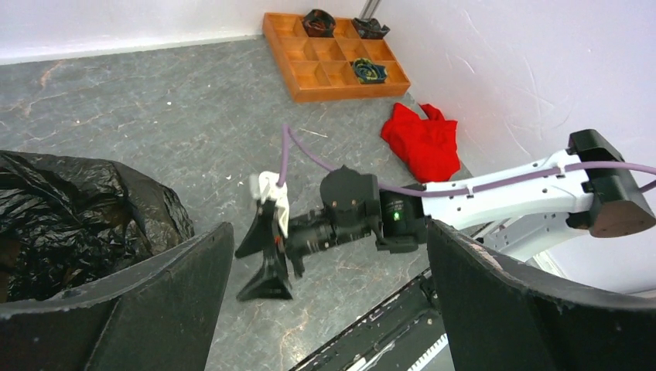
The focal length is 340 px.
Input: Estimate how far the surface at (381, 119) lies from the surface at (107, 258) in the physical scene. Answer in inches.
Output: approximately 27.9 in
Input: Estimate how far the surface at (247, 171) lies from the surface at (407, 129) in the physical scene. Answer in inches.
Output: approximately 16.6 in
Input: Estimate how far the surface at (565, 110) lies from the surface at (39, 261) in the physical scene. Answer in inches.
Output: approximately 36.3 in
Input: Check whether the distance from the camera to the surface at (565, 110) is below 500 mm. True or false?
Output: false
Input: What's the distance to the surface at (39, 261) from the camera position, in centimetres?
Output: approximately 31.5 cm
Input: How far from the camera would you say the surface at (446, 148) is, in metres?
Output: approximately 0.873 m
